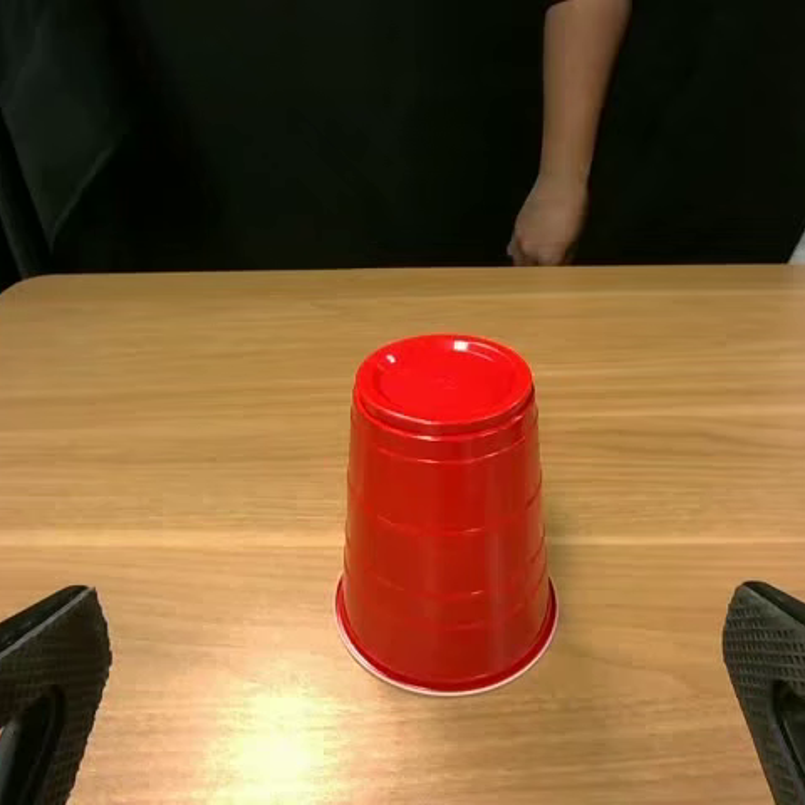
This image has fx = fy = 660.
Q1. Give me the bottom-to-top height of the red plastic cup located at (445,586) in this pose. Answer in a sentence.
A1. It stands 4.5 inches high.

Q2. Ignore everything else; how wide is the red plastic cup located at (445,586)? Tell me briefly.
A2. The red plastic cup located at (445,586): about 2.8 inches.

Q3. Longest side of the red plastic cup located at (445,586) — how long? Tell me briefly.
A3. 5.4 inches or so.

